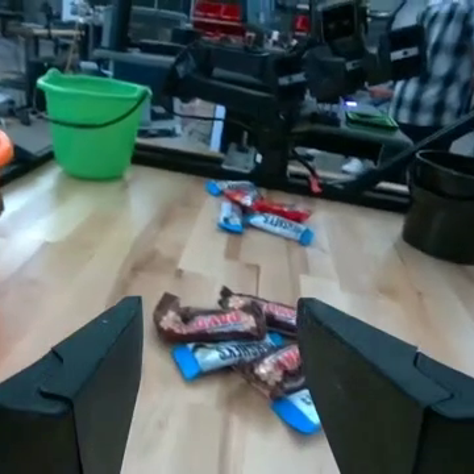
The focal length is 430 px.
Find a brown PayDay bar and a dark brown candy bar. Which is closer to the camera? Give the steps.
Brown PayDay bar: pixel (274, 374), depth ≈ 30.2 cm
Dark brown candy bar: pixel (186, 324), depth ≈ 34.4 cm
Compare the depths: 30.2 < 34.4
Closer: brown PayDay bar
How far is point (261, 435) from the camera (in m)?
0.271
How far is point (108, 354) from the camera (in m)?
0.073
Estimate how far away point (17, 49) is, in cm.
413.9
